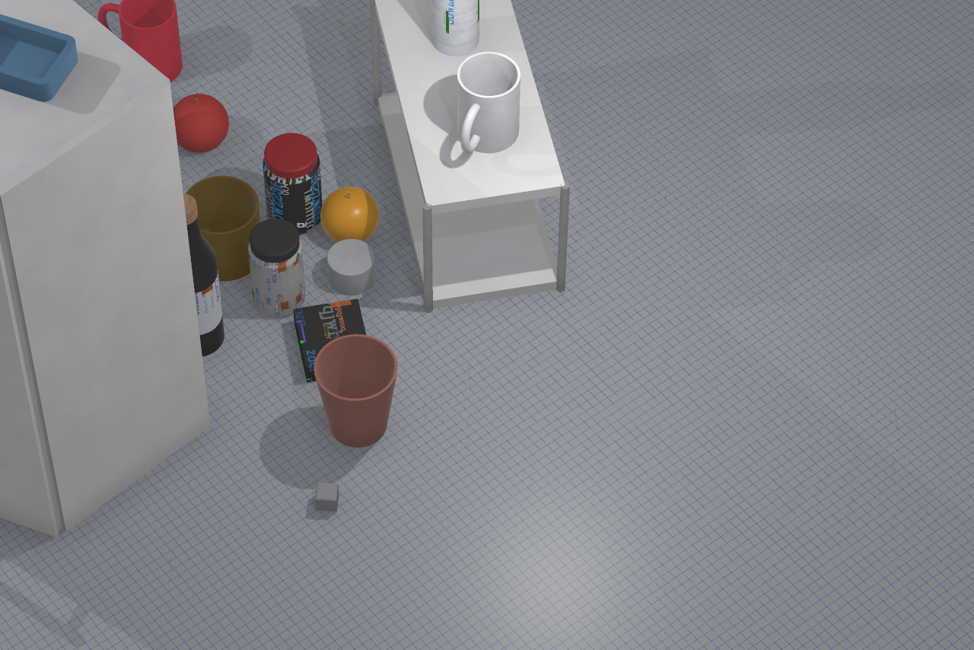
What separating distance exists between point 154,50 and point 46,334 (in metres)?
0.697

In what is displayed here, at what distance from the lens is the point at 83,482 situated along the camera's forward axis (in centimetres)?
302.1

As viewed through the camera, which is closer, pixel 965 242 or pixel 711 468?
pixel 711 468

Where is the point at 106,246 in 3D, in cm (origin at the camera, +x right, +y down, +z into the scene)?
(-37.7, -7.8, 279.1)

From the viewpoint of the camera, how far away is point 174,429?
10.148 ft

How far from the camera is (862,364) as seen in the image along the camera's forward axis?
320.4cm

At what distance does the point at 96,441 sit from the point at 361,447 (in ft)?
1.007

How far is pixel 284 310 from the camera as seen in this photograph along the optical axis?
3.227 metres

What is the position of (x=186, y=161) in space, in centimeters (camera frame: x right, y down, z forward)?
(-36.0, -19.6, 338.7)

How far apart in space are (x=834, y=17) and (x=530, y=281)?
1.924 ft

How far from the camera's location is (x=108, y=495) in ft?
10.087

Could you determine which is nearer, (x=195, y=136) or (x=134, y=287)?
(x=134, y=287)

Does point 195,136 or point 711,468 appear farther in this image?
point 195,136

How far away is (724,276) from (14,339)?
35.49 inches

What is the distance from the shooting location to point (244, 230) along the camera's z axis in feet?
10.557

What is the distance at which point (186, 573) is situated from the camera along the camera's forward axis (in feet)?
9.918

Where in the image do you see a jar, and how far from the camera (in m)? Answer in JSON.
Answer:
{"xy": [293, 181], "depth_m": 3.238}

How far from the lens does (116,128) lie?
2.688 meters
